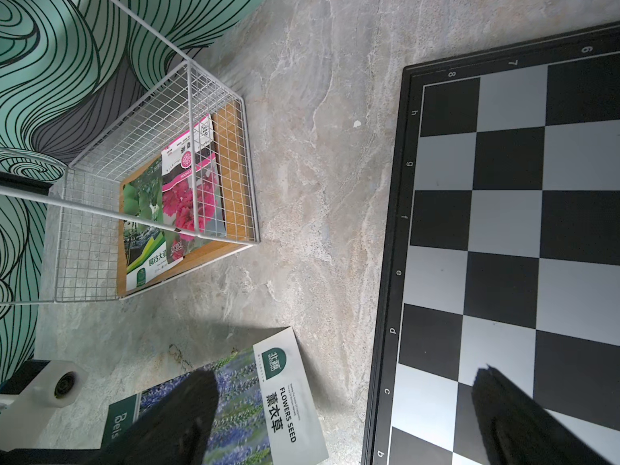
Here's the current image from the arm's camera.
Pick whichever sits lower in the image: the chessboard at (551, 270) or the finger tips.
the finger tips
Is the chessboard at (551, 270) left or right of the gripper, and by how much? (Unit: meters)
right: 0.127 meters
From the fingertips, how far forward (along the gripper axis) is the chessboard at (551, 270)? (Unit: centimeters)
7.5 centimeters
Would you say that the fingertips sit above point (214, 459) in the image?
yes
